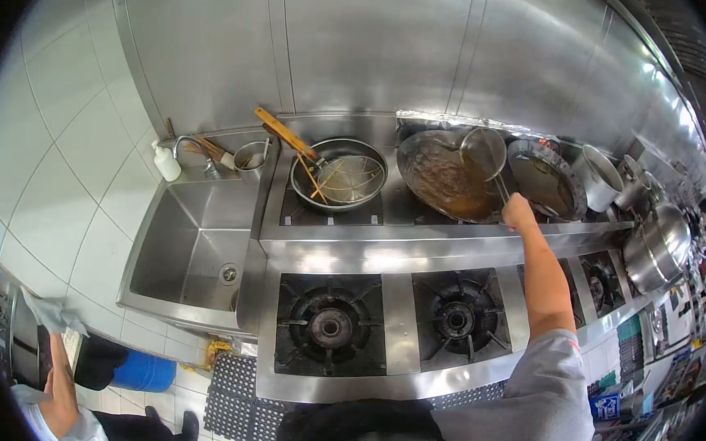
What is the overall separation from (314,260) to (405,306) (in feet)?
1.010

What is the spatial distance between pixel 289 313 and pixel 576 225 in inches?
45.10

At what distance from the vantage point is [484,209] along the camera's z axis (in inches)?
26.51

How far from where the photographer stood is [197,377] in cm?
103.6

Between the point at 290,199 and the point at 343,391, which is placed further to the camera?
the point at 290,199

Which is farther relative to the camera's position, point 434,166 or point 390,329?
point 434,166

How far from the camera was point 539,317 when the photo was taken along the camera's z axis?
307 millimetres

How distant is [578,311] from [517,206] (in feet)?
1.950

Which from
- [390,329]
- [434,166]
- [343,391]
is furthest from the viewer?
[434,166]

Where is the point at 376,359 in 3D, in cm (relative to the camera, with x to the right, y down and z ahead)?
(5.9, 36.3, 58.8)

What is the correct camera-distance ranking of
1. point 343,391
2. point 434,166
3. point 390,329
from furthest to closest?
point 434,166
point 390,329
point 343,391

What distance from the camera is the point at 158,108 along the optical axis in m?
0.723

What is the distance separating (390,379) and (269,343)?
0.338 metres

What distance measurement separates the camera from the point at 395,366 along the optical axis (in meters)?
0.577

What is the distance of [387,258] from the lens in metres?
0.787

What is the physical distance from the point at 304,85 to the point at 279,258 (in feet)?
1.996

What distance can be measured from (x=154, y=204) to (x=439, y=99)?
1184mm

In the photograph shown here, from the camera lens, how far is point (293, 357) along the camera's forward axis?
0.590 metres

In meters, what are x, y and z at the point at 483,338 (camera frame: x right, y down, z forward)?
(0.377, 0.346, 0.604)

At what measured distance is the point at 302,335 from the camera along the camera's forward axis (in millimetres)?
667

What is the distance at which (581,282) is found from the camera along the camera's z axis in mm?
666

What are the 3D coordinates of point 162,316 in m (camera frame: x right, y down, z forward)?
(-0.857, 0.431, 0.831)
